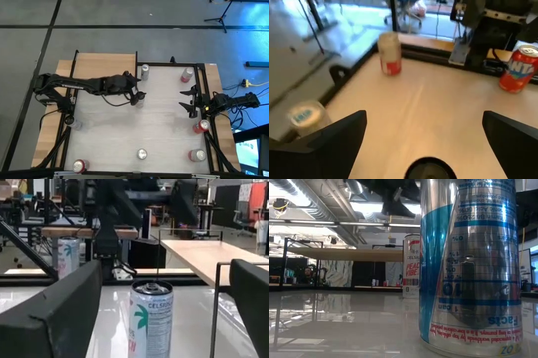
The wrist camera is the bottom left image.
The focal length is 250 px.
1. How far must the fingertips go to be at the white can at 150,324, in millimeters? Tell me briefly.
Measured from the fingertips, the white can at 150,324 is 211 millimeters away.
